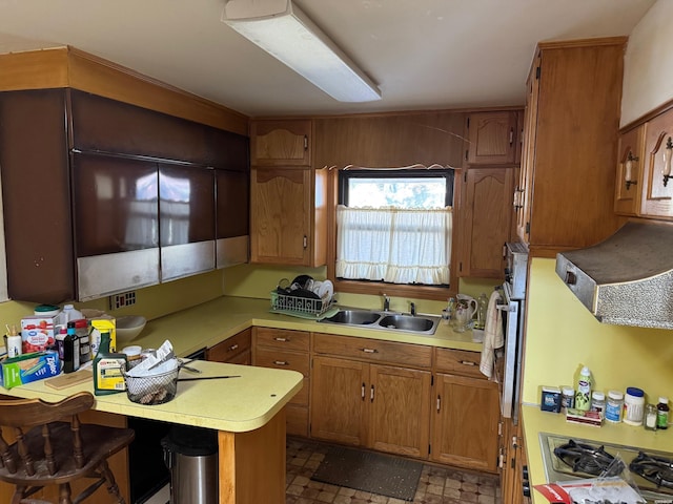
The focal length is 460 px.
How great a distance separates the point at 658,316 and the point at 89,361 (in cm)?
219

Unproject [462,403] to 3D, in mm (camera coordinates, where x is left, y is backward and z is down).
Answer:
(-791, -2924, 957)

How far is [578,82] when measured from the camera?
1813 millimetres

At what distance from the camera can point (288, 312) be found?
3439 mm

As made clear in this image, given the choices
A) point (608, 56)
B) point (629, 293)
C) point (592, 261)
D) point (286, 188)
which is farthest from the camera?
point (286, 188)

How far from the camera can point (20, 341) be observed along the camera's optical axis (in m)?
2.01

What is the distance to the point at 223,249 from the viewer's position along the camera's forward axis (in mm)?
3318

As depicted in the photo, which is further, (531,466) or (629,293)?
(531,466)

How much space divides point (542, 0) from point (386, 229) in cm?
226

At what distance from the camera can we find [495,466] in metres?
2.90

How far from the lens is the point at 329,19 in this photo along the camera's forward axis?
164 cm

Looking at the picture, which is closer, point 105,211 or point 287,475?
point 105,211

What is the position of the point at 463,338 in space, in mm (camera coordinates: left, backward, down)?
(-798, -2926, 547)

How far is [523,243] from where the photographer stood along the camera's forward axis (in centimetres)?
219

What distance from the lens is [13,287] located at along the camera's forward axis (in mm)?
2236

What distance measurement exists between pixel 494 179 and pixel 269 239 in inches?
67.2

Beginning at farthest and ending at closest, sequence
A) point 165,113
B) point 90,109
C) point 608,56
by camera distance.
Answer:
1. point 165,113
2. point 90,109
3. point 608,56

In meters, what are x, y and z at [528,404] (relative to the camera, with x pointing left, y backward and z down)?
(-0.85, -2.05, 0.68)

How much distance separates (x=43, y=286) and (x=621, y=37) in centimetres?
266

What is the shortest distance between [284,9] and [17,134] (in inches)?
59.0

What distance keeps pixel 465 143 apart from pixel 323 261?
1.40 meters

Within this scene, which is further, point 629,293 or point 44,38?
point 44,38

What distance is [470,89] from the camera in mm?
2613
